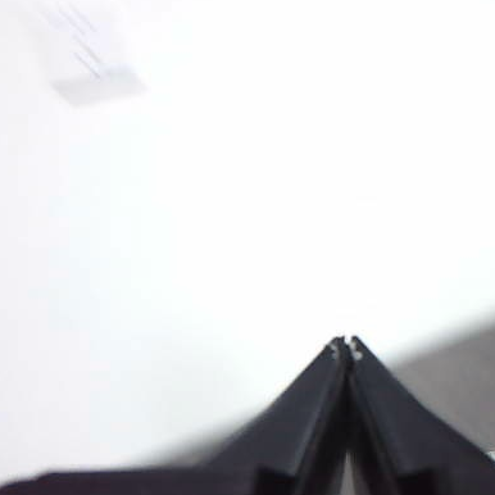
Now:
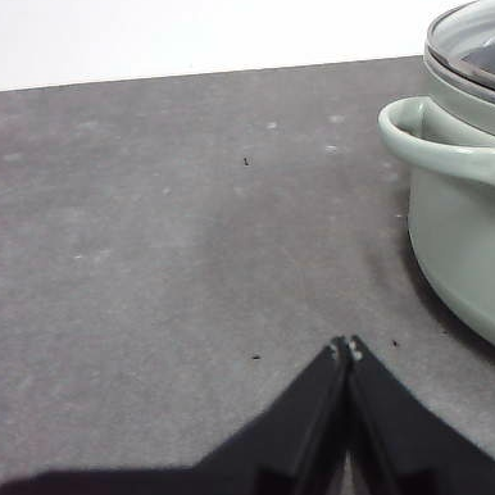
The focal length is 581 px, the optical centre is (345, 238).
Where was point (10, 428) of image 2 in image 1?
out of view
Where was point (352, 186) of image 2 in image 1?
out of view
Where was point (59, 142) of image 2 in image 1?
out of view
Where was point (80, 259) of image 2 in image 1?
out of view
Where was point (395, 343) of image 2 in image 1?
out of view
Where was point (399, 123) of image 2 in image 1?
out of view
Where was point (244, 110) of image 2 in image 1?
out of view
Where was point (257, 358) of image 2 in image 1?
out of view
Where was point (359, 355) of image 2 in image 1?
on the gripper
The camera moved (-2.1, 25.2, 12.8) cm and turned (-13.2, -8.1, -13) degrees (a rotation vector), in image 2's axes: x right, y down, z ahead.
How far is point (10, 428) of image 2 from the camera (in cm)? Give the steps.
Match in image 1: out of view, so can't triangulate
Estimated depth ≈ 27.0 cm
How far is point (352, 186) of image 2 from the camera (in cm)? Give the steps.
Match in image 1: out of view, so can't triangulate
Estimated depth ≈ 46.5 cm
